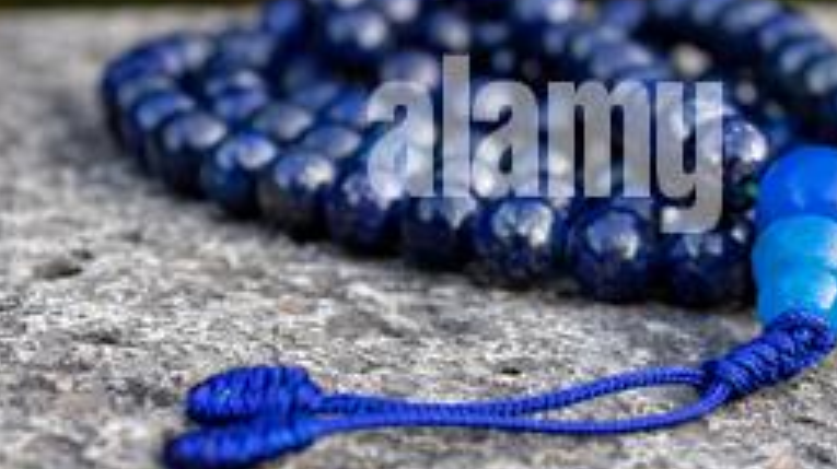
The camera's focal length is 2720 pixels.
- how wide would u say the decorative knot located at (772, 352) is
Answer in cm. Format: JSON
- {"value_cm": 0.5}
